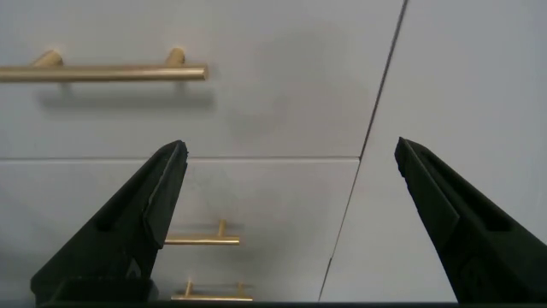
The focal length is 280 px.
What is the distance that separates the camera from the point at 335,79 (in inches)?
9.79

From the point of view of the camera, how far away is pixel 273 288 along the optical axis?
603mm

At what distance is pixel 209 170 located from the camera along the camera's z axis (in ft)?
1.056

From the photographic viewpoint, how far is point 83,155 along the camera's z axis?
11.54 inches

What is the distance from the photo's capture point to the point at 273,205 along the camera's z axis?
38.0 centimetres

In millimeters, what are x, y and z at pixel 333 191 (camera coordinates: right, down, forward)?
(79, 51, 363)

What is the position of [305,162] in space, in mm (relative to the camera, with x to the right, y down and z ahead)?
(38, 11, 321)

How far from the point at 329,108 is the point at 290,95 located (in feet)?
0.138

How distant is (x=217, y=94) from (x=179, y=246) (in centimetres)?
30.1

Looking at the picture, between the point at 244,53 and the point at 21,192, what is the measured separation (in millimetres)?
322

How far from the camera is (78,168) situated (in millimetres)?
307

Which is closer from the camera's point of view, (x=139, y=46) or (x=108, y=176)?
(x=139, y=46)

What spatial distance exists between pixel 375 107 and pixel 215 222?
26.3 cm

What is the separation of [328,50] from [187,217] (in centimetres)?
28.7

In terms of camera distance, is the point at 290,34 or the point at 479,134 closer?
the point at 290,34

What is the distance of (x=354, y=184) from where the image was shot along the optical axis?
0.356 metres

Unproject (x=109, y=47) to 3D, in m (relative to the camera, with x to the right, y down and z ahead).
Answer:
(-0.125, -0.080, 0.214)

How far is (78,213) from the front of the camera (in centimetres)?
36.7

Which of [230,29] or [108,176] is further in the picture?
[108,176]

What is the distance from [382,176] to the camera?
1.142ft

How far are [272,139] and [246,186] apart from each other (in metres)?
0.083
